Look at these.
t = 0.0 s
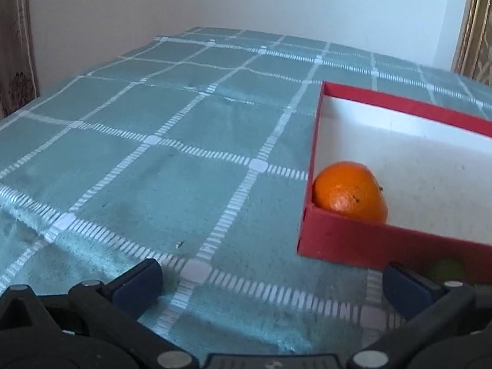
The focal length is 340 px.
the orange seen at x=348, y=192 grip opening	37 millimeters.
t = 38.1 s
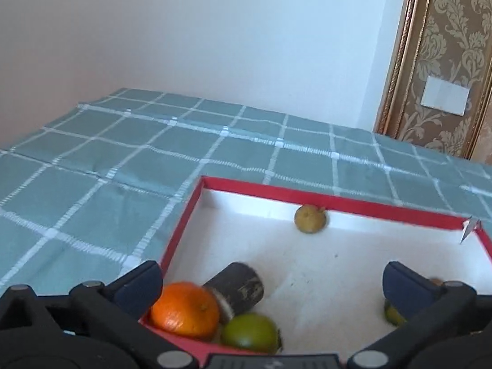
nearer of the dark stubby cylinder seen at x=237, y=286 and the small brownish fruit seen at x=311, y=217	The dark stubby cylinder.
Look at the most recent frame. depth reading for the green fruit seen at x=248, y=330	183 millimeters.
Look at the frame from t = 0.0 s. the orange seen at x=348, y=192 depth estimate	157 millimeters.
